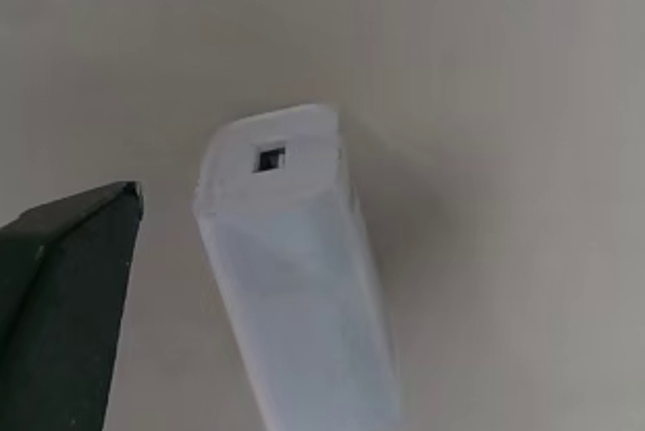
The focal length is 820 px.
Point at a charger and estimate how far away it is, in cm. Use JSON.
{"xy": [290, 277], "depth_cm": 12.2}
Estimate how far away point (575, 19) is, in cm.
14.1
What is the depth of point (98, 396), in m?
0.09
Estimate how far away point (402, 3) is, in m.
0.14
